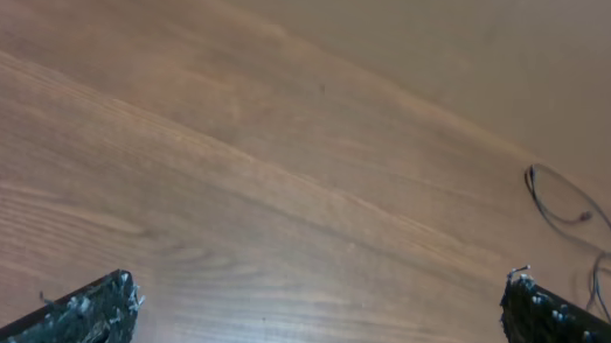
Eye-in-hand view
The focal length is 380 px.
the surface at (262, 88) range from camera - 0.642m
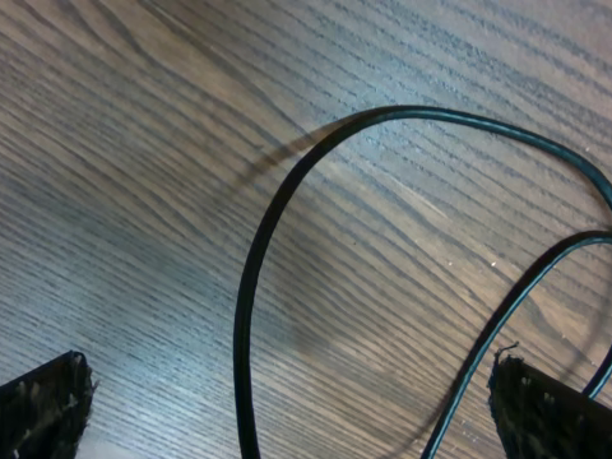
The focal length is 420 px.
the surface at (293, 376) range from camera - 0.181m
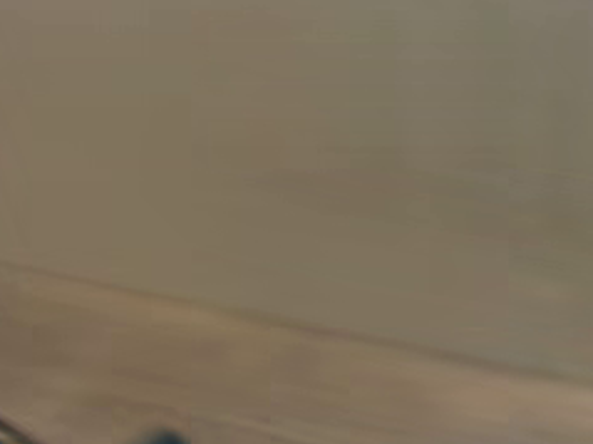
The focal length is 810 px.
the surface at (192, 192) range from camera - 0.921m
